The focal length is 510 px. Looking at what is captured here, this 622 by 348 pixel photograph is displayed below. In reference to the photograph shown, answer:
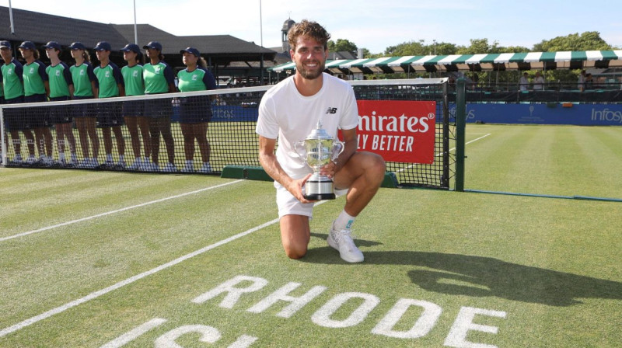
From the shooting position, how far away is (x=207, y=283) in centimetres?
394

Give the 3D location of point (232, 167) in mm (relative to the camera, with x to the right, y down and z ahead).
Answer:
(-1406, -118, 9141)

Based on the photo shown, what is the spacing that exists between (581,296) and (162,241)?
3751mm

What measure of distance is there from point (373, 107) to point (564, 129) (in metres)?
18.5

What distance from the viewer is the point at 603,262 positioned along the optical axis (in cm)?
442

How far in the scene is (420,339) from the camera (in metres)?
3.00

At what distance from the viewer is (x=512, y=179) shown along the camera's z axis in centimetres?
916

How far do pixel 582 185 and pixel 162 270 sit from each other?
7.17m

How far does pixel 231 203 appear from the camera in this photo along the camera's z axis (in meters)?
6.97

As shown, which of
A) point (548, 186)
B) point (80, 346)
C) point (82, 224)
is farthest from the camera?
point (548, 186)

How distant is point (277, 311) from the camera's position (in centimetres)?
340

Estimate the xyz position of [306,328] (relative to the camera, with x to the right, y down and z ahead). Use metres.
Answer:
(-0.03, 0.94, 3.14)

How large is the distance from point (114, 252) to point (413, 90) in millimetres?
5295

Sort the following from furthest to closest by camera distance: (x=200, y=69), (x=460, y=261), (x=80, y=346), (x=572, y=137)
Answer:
(x=572, y=137) > (x=200, y=69) > (x=460, y=261) > (x=80, y=346)

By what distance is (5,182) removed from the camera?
9320 millimetres

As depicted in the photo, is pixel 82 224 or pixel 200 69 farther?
pixel 200 69

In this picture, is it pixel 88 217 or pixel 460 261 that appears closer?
pixel 460 261

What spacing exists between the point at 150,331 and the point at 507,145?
14181 millimetres

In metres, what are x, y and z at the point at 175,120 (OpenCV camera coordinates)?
(-2.75, -1.10, 10.41)

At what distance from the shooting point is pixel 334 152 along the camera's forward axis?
4582 mm

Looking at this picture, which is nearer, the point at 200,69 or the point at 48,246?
the point at 48,246

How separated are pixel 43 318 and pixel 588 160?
39.2 ft

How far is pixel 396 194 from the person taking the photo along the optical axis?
750cm
